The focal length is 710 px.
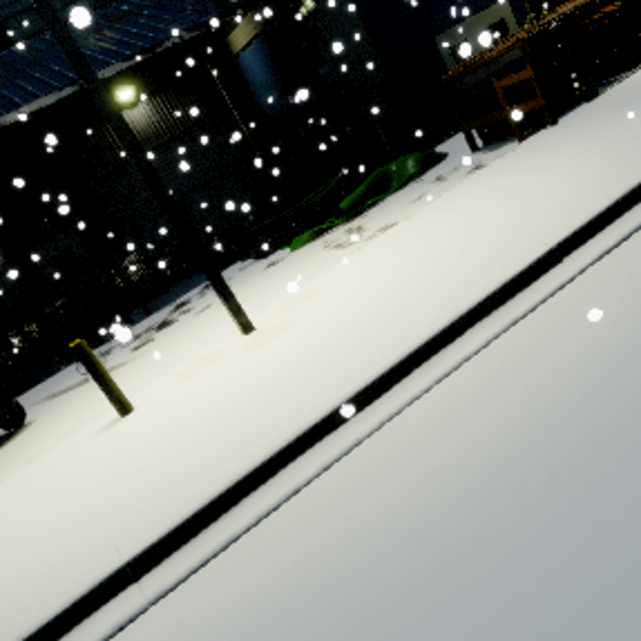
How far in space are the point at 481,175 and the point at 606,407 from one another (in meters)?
8.72

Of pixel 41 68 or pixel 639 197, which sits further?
pixel 41 68

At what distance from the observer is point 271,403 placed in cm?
734

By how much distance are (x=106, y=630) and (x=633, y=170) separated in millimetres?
7029

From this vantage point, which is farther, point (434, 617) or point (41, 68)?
point (41, 68)

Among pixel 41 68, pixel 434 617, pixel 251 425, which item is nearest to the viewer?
pixel 434 617

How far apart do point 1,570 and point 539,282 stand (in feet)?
19.4

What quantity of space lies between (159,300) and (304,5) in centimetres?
894

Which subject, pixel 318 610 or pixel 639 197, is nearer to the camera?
pixel 318 610

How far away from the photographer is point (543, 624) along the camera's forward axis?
10.4 feet

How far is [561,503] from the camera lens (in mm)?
3895

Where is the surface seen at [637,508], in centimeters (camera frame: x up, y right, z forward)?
(-99, 167, 352)

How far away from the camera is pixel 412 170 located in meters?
17.1

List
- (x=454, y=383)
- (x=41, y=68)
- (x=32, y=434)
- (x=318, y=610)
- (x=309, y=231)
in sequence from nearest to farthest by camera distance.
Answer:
(x=318, y=610), (x=454, y=383), (x=32, y=434), (x=309, y=231), (x=41, y=68)

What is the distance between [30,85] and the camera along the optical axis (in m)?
19.5

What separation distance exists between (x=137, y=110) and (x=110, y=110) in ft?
52.3

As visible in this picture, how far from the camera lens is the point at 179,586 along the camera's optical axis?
5469 mm

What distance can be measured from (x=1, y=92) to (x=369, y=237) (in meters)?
11.7

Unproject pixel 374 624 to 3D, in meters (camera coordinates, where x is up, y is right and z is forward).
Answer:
(-1.70, 0.31, 3.84)

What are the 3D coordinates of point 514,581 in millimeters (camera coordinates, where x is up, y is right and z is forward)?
(-1365, 1017, 3531)

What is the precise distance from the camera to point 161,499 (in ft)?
21.4

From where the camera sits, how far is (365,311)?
28.2 ft

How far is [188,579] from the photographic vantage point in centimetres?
549
